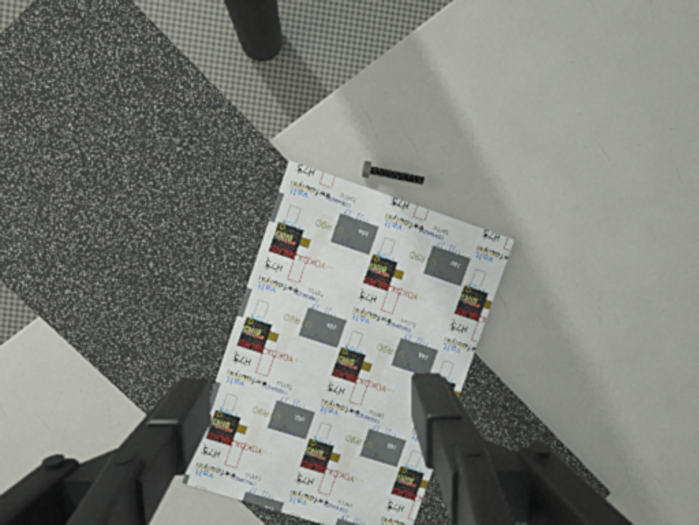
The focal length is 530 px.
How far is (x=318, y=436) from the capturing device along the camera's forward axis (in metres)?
0.476

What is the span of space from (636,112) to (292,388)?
0.394m

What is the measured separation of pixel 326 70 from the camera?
1146mm

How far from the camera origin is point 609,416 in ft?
1.633

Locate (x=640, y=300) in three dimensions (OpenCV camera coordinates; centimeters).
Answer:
(26.8, 3.5, 49.2)

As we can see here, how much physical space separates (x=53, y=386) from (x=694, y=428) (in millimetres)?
584

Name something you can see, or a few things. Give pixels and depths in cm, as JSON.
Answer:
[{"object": "bolt", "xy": [391, 174], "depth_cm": 45.8}]

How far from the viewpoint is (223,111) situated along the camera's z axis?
1.475ft

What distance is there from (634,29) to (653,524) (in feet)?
1.504

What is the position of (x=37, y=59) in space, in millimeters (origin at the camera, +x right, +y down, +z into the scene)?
(-255, -165, 436)

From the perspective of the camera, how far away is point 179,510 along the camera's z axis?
1.555 ft

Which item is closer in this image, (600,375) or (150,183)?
(150,183)

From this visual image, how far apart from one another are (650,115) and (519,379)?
0.265m

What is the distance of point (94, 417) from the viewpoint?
0.463m

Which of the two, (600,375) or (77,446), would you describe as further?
(600,375)

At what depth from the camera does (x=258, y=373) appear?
18.41 inches

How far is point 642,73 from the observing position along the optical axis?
0.477 meters
